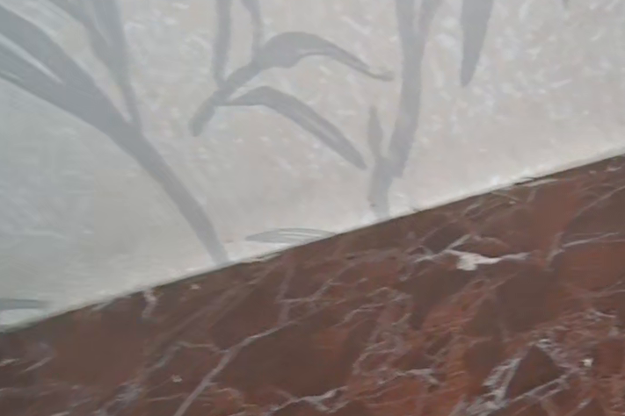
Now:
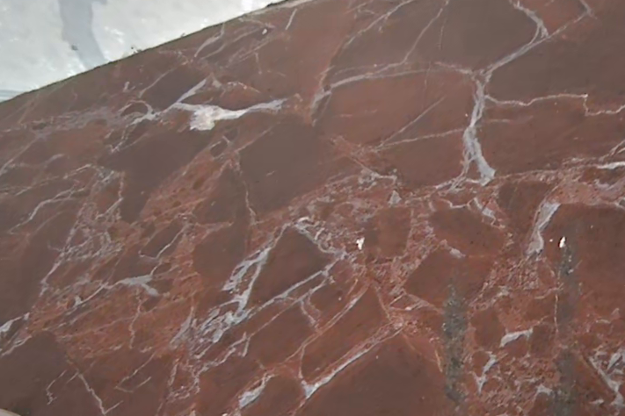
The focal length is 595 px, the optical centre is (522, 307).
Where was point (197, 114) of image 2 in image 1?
[463, 258]
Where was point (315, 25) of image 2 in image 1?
[550, 200]
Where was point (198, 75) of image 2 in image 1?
[463, 231]
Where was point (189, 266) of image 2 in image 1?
[459, 365]
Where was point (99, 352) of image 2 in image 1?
out of view
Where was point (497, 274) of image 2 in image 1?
out of view
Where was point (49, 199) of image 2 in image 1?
[358, 309]
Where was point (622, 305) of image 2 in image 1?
out of view
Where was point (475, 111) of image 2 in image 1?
out of view
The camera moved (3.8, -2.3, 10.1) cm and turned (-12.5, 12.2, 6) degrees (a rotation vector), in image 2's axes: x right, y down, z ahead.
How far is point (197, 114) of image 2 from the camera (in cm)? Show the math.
Same point in image 1: (463, 258)
Lens distortion: small, but non-square pixels can throw off triangulation
Depth by eye ≈ 38.2 cm
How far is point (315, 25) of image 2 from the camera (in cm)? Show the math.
Same point in image 1: (550, 200)
Lens distortion: small, but non-square pixels can throw off triangulation
Depth by eye ≈ 40.6 cm
